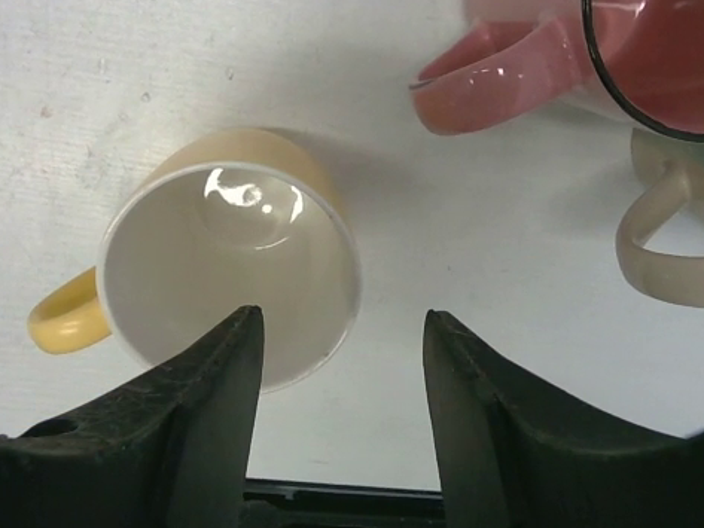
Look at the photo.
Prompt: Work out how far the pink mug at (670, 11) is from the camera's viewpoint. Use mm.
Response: 230

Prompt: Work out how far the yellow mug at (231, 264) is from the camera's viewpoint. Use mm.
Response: 268

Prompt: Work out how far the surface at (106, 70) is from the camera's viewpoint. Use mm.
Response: 246

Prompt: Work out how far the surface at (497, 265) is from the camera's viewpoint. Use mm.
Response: 300

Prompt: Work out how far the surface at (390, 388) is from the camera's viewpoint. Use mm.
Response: 325

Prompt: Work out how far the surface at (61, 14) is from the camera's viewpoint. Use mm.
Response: 235

